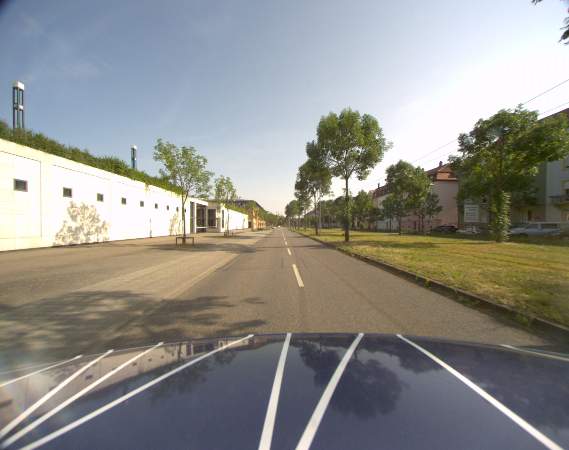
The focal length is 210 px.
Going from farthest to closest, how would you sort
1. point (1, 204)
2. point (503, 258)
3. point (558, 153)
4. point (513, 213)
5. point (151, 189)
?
point (513, 213) > point (151, 189) > point (558, 153) > point (1, 204) > point (503, 258)

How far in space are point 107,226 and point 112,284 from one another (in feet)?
45.8

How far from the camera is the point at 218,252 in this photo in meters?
13.3

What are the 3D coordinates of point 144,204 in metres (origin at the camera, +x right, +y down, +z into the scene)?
(-13.75, -1.97, 21.36)

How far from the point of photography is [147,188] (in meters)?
21.8

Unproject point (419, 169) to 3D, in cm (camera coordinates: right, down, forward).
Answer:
(1711, -700, 2657)

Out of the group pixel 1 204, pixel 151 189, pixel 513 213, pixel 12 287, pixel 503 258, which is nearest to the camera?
pixel 12 287

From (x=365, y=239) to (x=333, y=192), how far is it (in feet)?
35.3

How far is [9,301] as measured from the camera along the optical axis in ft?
15.7

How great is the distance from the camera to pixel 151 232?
2240 centimetres

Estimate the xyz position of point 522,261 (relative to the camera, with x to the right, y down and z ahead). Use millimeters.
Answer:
(9594, 1479, 8339)

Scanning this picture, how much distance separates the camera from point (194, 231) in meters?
33.9

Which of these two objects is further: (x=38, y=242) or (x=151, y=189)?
(x=151, y=189)

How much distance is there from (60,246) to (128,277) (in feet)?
35.0

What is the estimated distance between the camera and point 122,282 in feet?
21.2

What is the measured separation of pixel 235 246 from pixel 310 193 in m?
16.8

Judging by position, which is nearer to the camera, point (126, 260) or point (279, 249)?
point (126, 260)

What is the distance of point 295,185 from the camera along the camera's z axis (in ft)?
94.4

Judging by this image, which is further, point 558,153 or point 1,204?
point 558,153

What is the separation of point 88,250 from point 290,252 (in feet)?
39.9

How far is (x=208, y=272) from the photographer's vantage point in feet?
25.9

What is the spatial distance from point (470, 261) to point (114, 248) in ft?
63.8

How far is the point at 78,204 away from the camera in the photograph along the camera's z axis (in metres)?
14.5
